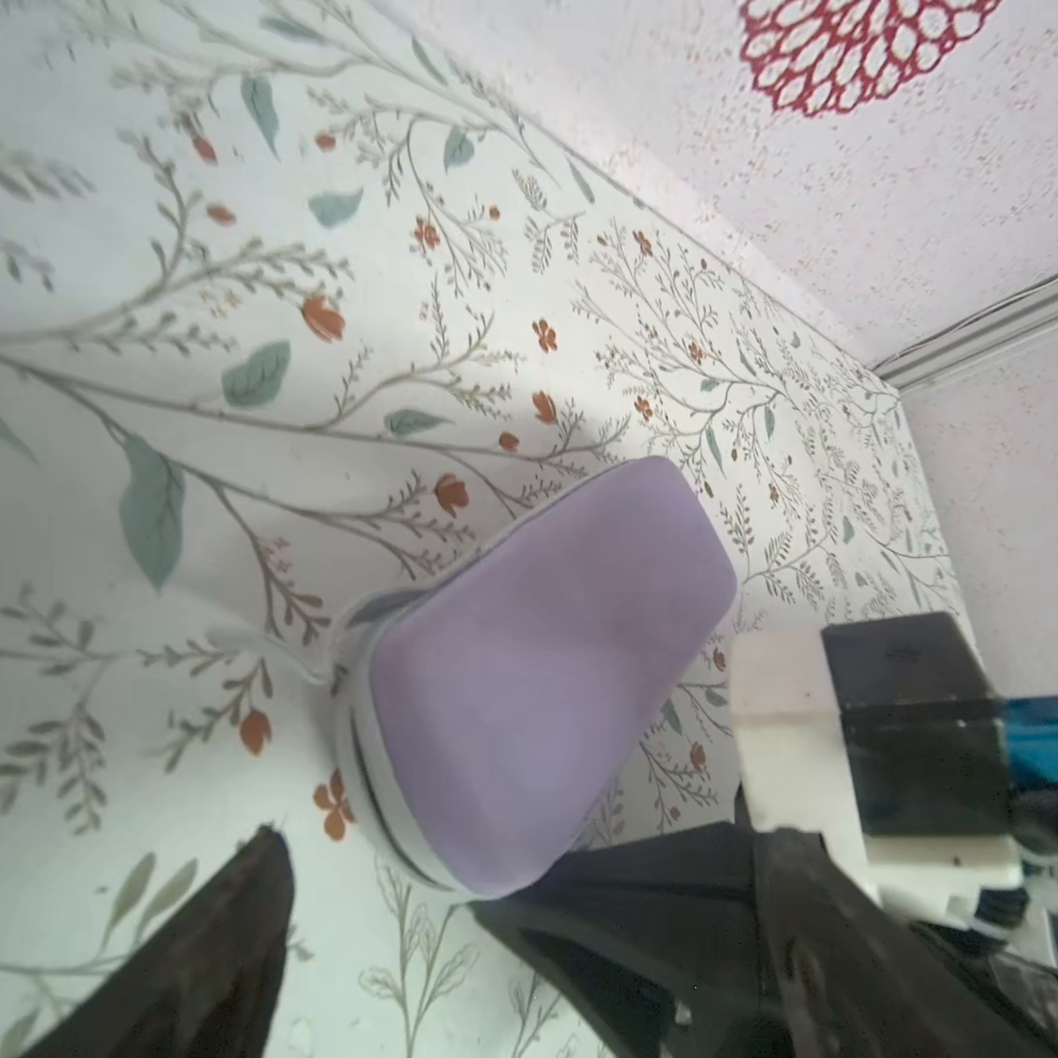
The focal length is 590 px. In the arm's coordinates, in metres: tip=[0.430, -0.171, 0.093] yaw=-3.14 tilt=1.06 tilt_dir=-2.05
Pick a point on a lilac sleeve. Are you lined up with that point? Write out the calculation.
Lilac sleeve: pixel (542, 677)
Going straight down, the gripper lands at: (336, 839)
Error right in the picture ≈ 0.035 m
Error up in the picture ≈ 0.037 m
Picture right, in the arm's axes = (cos(yaw), sin(yaw)) = (cos(-3.14), sin(-3.14)) = (-1.000, -0.002)
Picture up, in the arm's axes = (-sin(yaw), cos(yaw)) = (0.002, -1.000)
Move = error right × picture right + error up × picture up = 0.035 × (-1.000, -0.002) + 0.037 × (0.002, -1.000) = (-0.035, -0.037) m
Goal = tip + move = (0.430, -0.171) + (-0.035, -0.037) = (0.395, -0.208) m
Length of the move = √((-0.035)² + (-0.037)²) = 0.051 m
Lined up (within 0.02 m)? 0.051 ≥ 0.02, so no
